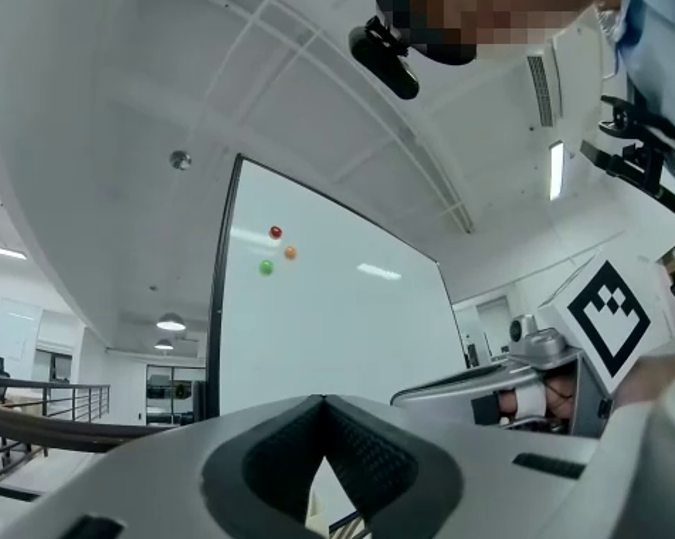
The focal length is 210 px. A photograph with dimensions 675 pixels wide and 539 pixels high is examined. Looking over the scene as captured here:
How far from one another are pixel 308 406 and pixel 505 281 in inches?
177.57

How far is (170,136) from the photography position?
68.19 inches

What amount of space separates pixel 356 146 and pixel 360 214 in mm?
2026

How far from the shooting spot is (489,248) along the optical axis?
144.72 inches

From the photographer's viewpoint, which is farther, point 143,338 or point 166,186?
point 143,338

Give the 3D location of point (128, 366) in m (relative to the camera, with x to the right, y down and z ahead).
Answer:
(-4.557, 2.010, 3.142)

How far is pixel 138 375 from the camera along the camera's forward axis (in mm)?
3221

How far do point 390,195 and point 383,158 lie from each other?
0.66m

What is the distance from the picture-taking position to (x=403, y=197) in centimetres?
320.1

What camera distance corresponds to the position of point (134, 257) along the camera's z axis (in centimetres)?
272.7

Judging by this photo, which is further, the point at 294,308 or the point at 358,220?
the point at 358,220

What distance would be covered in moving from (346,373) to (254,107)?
2462 millimetres

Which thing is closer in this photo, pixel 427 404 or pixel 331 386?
pixel 427 404

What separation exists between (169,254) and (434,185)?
421.9 cm

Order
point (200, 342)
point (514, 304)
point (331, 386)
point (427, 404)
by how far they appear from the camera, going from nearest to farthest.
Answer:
point (427, 404)
point (331, 386)
point (514, 304)
point (200, 342)

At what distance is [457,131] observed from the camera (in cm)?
226.8

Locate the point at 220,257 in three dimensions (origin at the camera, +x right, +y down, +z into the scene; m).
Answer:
(-0.218, -0.026, 0.368)

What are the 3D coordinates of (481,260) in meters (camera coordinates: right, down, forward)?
(2.747, -0.225, 3.724)

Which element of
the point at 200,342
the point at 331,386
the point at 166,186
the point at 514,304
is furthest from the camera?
the point at 200,342

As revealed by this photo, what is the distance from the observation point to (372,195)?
309.8cm

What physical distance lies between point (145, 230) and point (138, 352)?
306.4 centimetres

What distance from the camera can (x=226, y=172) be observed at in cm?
227.3

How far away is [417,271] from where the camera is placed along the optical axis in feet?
3.27
